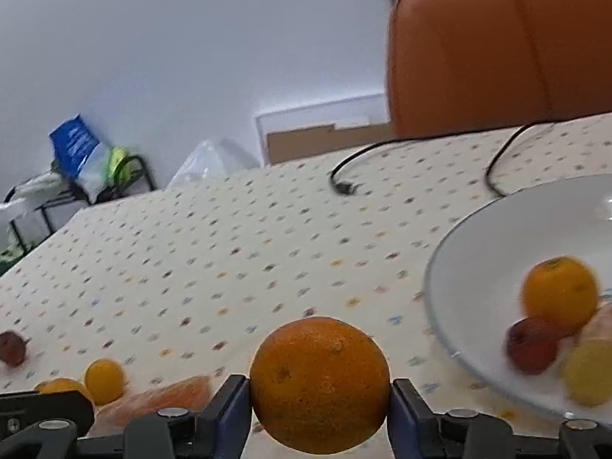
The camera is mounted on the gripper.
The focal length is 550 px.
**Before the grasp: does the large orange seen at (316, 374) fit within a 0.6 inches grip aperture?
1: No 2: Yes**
1: No

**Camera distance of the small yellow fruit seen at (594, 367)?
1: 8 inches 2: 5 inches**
1: 8 inches

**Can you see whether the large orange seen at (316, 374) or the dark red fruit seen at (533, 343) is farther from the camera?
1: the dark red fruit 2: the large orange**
1: the dark red fruit

